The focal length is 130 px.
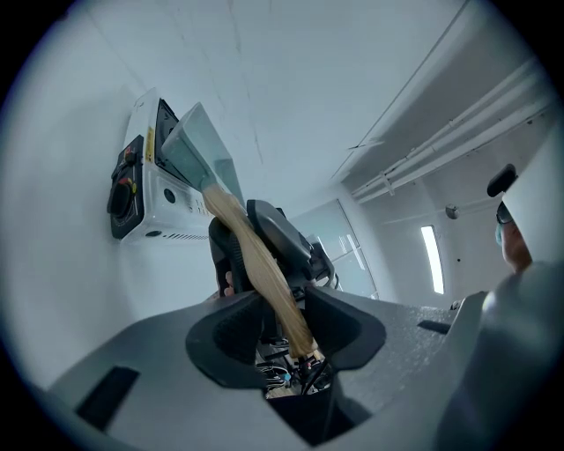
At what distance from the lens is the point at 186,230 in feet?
0.655

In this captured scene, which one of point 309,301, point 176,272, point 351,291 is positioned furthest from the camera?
point 351,291

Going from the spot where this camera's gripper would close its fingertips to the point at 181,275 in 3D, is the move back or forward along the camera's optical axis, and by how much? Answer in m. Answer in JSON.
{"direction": "forward", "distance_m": 0.106}

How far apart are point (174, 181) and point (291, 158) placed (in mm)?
988

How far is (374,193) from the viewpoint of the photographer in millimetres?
1908

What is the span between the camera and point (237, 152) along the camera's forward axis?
2.269 feet

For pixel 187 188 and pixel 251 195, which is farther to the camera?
pixel 251 195

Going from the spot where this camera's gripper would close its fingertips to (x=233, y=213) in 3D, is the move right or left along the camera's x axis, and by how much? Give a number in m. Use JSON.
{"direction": "left", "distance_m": 0.045}

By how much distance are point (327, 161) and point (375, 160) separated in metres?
1.293

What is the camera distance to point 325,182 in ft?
6.747

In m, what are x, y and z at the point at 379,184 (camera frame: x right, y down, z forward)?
(1.539, -0.644, 1.806)

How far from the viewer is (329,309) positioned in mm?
66

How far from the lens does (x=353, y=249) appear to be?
2364 mm

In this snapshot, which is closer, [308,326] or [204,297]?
[308,326]

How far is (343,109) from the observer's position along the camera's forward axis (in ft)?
2.154

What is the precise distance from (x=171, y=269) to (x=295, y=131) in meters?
0.896

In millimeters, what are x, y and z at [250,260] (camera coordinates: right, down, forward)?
(-22, 25, 90)

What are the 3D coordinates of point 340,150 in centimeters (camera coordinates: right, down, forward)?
(59.1, -76.5, 119.6)

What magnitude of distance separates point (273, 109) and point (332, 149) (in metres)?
0.827

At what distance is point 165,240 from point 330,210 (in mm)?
2544

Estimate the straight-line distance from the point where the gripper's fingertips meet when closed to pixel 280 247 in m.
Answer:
0.035

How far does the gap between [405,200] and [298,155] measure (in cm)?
203.1

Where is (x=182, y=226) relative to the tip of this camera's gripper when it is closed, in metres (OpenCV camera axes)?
(-0.167, -0.050, 0.073)

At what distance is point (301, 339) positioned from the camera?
0.075 metres

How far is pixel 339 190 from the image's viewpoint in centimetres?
245.4

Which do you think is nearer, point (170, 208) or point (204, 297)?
point (170, 208)

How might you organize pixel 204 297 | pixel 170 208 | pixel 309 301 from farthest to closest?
pixel 204 297 > pixel 170 208 > pixel 309 301
